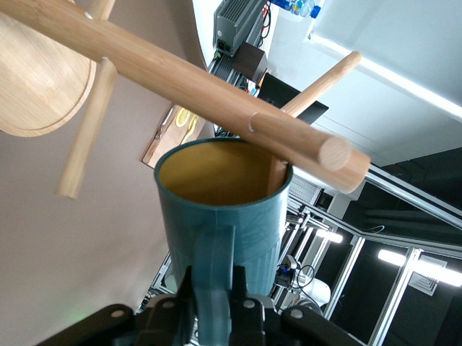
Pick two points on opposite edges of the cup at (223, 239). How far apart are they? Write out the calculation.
Actual span ≈ 6.7 cm
Opposite edges: (170, 250), (283, 228)
Apparent span = √((283 - 170)² + (250 - 228)²) = 115 px
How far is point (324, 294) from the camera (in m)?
1.141
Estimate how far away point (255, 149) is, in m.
0.184
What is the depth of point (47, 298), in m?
0.538
